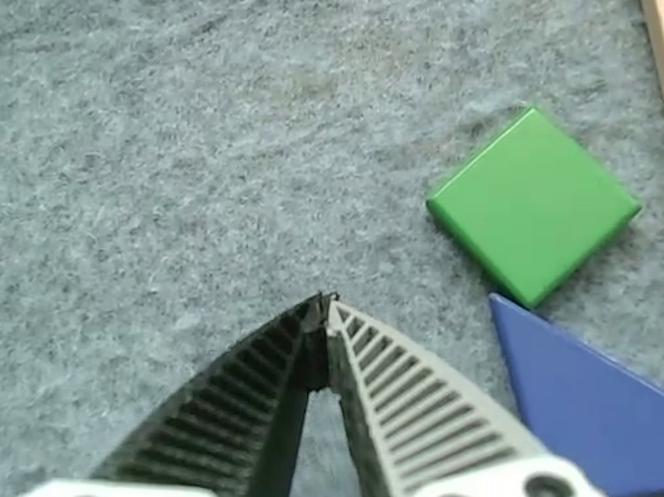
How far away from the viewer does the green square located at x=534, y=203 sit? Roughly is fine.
5 inches
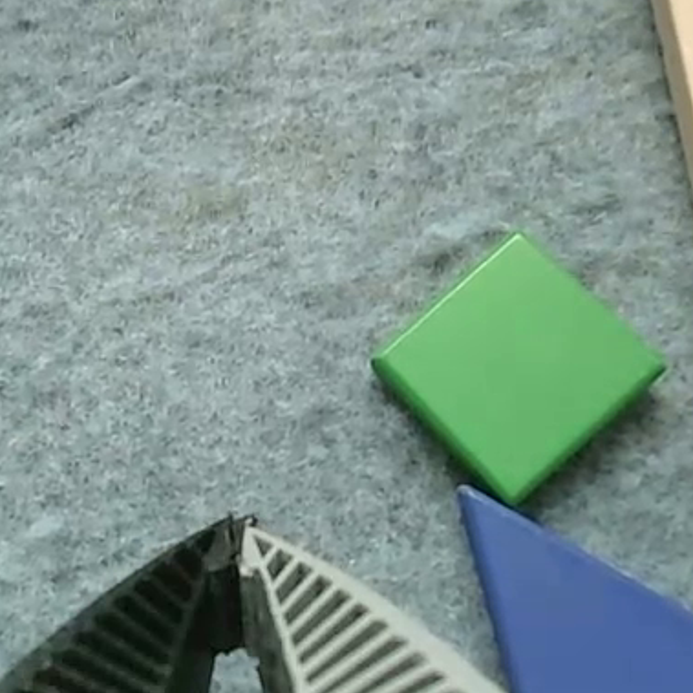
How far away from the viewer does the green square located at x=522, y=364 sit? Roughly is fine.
5 inches
